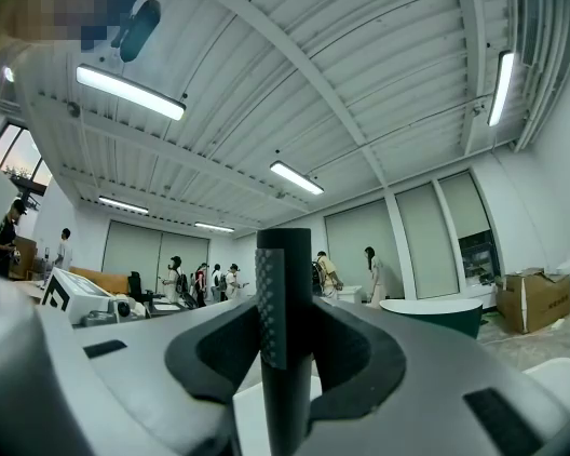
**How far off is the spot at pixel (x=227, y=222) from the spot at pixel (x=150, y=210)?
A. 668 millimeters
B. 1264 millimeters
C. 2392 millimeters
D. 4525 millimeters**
C. 2392 millimeters

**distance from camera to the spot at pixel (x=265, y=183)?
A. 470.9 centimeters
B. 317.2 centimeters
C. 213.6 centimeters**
B. 317.2 centimeters

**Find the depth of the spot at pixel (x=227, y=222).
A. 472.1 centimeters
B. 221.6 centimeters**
A. 472.1 centimeters

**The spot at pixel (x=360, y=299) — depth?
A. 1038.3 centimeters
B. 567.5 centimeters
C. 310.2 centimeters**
C. 310.2 centimeters

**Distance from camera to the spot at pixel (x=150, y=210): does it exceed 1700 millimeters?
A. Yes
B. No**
A. Yes

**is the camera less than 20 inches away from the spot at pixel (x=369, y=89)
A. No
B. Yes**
A. No

